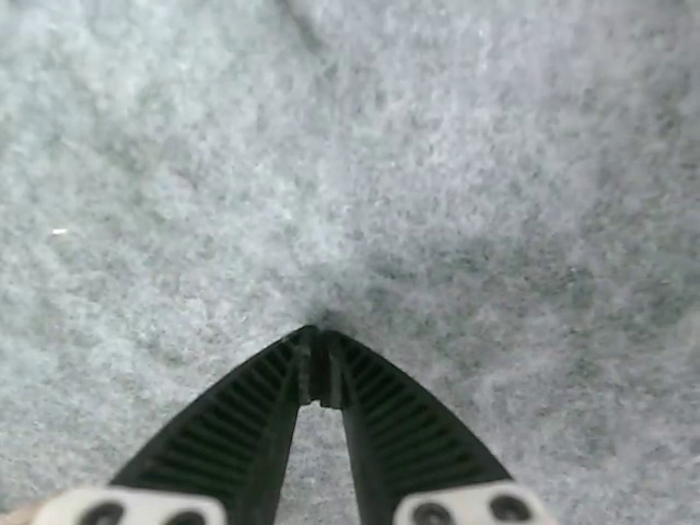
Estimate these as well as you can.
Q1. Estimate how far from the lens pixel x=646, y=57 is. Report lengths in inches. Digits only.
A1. 3.8

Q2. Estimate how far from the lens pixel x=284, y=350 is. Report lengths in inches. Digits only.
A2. 4.4

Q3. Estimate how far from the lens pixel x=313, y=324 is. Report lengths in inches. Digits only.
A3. 4.8

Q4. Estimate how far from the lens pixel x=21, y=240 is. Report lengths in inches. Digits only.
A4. 4.6

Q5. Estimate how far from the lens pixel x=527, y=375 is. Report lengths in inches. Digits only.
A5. 4.9

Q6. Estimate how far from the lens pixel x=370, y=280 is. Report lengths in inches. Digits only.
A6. 4.6

